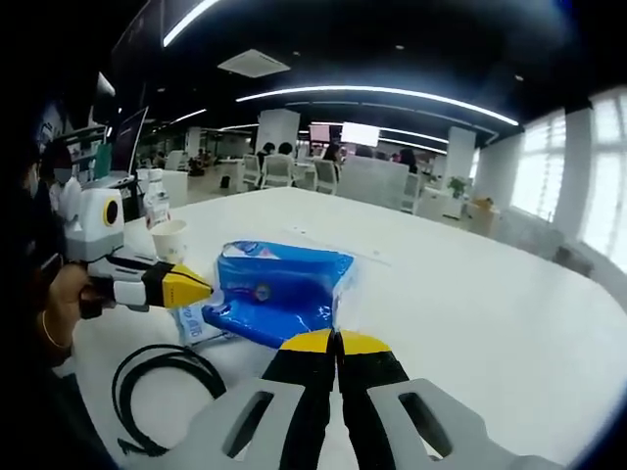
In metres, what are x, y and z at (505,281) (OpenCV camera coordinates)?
(0.476, 0.118, 0.423)

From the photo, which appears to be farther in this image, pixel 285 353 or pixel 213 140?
pixel 213 140

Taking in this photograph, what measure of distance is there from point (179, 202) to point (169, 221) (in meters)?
1.797

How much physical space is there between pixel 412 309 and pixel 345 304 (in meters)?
0.228

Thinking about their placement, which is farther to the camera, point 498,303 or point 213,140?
point 213,140

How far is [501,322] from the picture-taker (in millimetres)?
271

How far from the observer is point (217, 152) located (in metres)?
4.446

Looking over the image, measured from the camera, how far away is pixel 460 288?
0.380 meters

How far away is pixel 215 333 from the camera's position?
0.197 metres

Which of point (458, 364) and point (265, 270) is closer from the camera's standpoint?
point (265, 270)

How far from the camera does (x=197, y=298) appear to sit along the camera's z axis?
15.3cm

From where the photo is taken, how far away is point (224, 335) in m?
0.200

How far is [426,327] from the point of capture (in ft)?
0.880

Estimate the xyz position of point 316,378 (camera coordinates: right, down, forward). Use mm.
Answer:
(-6, 52, 64)

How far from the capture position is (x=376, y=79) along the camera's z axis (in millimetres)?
2965

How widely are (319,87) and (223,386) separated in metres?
4.723

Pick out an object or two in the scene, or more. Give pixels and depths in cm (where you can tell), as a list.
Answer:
- smooth white tabletop (470, 323): 27.4 cm
- glossy blue plastic tissue pack (277, 293): 15.4 cm
- bottle (156, 203): 27.6 cm
- cable (157, 392)
- paper cup (168, 239): 24.8 cm
- table (470, 304): 32.6 cm

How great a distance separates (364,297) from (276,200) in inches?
26.45
